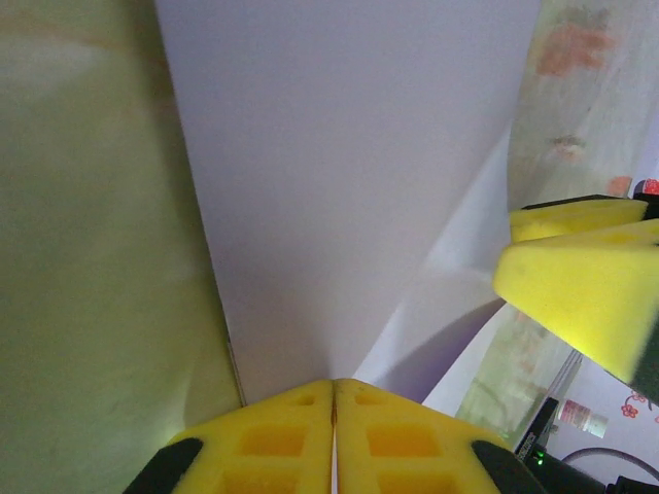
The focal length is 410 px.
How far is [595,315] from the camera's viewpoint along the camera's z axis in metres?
0.102

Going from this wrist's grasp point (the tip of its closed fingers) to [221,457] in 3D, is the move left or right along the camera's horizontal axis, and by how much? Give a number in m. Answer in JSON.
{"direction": "left", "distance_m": 0.017}

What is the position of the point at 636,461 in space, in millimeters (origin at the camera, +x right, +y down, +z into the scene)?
(455, 318, 594)

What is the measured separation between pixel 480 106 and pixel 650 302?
6.6 cm

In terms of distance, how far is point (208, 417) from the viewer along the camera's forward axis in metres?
0.071

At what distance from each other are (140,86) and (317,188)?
1.34 inches

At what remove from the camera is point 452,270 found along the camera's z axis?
132mm

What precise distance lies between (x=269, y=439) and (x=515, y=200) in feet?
0.457

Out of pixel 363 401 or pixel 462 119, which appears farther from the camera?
pixel 462 119

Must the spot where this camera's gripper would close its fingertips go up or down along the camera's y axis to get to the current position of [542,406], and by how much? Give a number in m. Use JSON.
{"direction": "down", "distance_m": 0.139}

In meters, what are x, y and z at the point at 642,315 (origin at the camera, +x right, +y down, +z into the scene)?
(0.075, 0.016, 0.096)

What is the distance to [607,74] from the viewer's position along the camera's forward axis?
9.11 inches

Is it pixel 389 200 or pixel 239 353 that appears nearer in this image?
pixel 239 353

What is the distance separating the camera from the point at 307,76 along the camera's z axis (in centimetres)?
6.5

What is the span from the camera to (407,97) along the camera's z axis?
0.283ft

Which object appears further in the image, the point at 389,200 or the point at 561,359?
the point at 561,359

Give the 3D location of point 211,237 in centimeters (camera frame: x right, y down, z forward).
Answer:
(-1.8, -0.1, 6.1)

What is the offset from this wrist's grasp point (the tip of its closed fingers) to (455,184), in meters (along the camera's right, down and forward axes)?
(0.035, -0.048, 0.021)

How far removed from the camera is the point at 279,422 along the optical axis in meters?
0.070

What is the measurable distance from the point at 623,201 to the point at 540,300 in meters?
0.065

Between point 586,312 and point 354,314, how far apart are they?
2.40 inches

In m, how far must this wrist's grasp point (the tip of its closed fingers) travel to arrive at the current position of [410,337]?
0.035

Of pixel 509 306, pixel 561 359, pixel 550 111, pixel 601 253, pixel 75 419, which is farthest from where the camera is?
pixel 561 359

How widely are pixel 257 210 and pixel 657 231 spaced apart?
4.40 inches

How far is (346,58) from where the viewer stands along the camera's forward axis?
0.070m

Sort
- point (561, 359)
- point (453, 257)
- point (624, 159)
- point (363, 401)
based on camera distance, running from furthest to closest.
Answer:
point (561, 359) > point (624, 159) > point (453, 257) > point (363, 401)

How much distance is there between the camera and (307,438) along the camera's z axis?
0.212 feet
